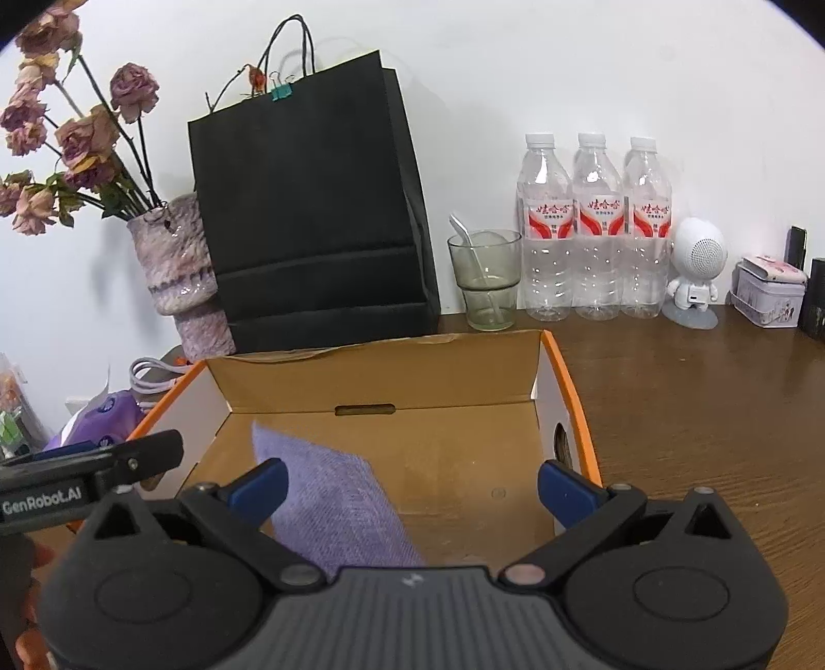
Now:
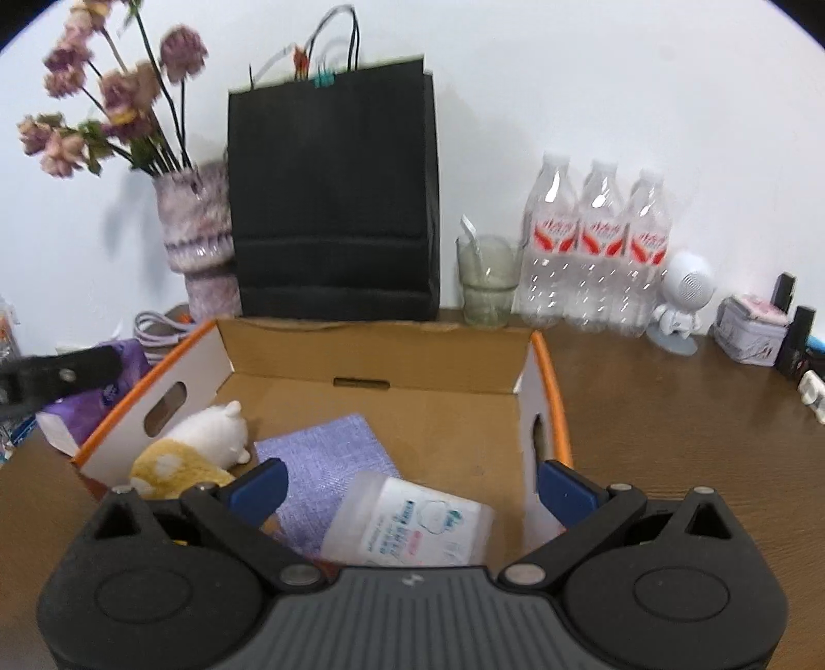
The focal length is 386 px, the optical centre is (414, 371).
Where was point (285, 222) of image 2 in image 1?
[264, 248]
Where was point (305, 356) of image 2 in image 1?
[301, 387]
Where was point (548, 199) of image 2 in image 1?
[538, 182]
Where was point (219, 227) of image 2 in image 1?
[200, 262]
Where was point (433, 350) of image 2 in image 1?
[436, 364]
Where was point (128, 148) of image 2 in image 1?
[97, 195]
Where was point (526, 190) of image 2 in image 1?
[513, 177]
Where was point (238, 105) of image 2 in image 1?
[199, 133]
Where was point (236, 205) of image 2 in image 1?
[211, 239]
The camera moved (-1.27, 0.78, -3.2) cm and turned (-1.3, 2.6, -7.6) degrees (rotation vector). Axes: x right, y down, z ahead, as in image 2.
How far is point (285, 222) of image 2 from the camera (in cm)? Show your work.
Same point in image 1: (264, 248)
Lens distortion: too large to triangulate
Depth by eye ≈ 42.0 cm
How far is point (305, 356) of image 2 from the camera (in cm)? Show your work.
Same point in image 1: (301, 387)
Lens distortion: small
With the camera's turn undone = (301, 387) rotated by (1.3, -2.6, 7.6) degrees = (281, 362)
Parallax in x = 281 − 305 = -24 px
Pixels from centre = 281 − 414 = -133 px
Depth = (focal length × move right − pixels from centre × move ahead) ÷ parallax = (386 × (-1.27) − (-133) × (-3.2)) ÷ (-24) = (-490.22 − 425.6) ÷ (-24) = -915.82 ÷ (-24) = 38.2 cm
